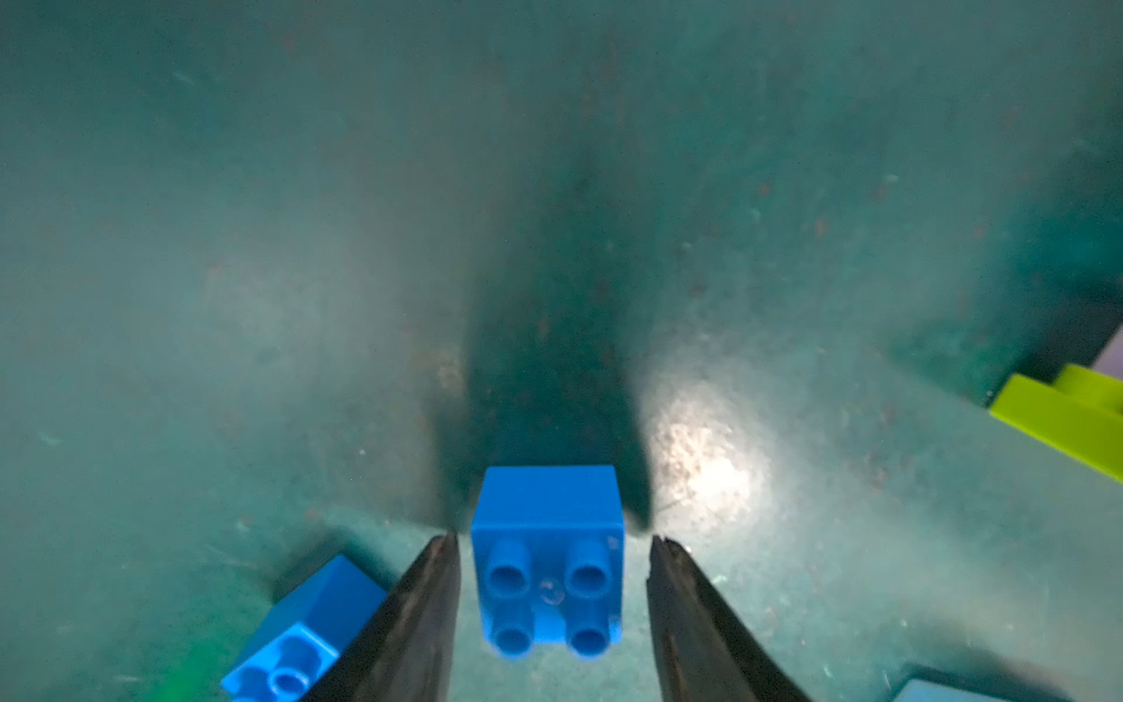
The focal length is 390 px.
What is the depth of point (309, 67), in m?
0.071
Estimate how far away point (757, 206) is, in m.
0.075
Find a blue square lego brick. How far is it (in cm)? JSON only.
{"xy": [547, 522], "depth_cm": 7.9}
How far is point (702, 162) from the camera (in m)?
0.074
